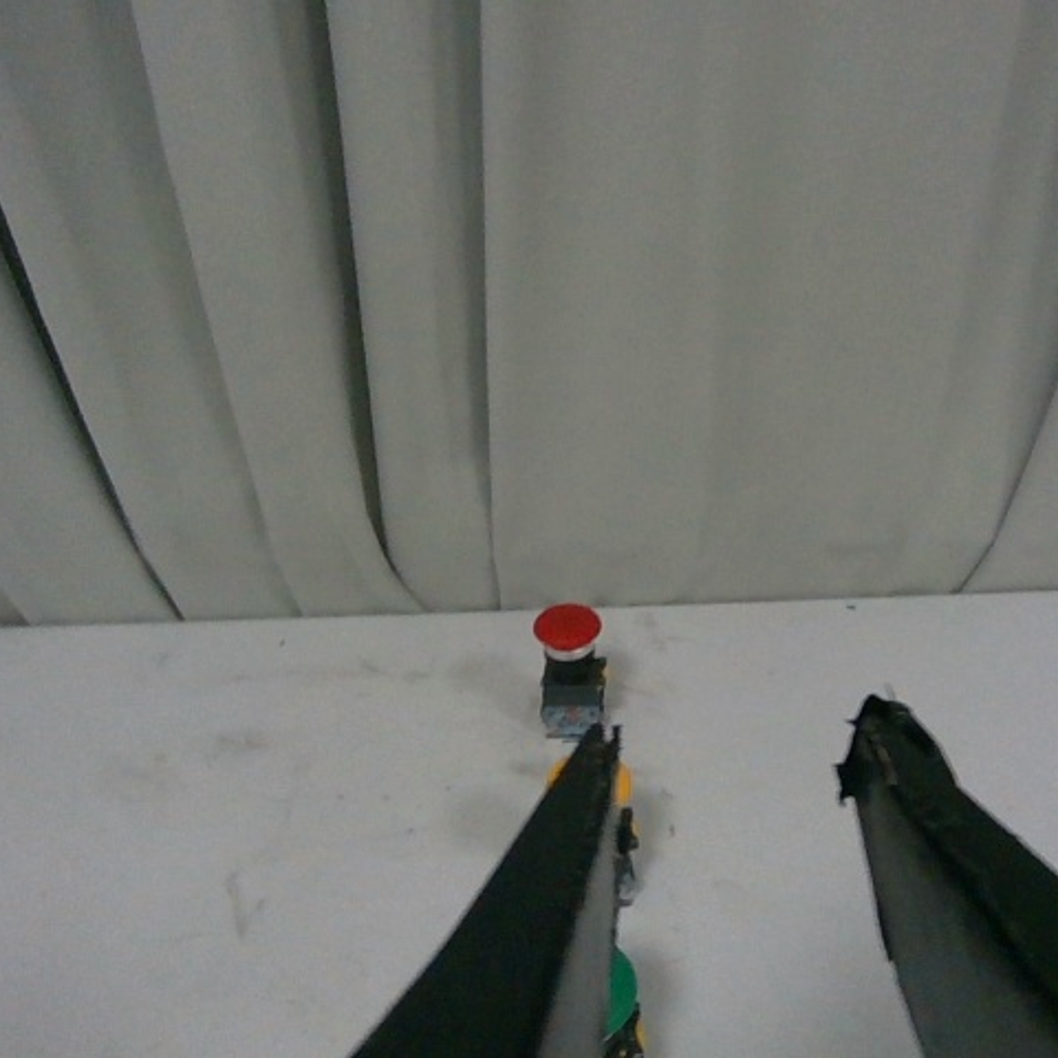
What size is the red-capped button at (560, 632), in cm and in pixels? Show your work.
Physical size ≈ 3.6 cm
Edge pixels: (534, 632), (600, 632)
Size in the image = 600 − 534 = 66 px
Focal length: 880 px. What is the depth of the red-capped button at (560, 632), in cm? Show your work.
Depth = focal length × physical size ÷ size in the image = 880 × 3.6 ÷ 66 = 48.0 cm
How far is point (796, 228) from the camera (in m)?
0.454
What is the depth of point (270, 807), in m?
0.474
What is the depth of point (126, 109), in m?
0.414
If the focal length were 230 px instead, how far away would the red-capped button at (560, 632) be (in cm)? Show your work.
Depth = focal length × physical size ÷ size in the image = 230 × 3.6 ÷ 66 = 12.5 cm
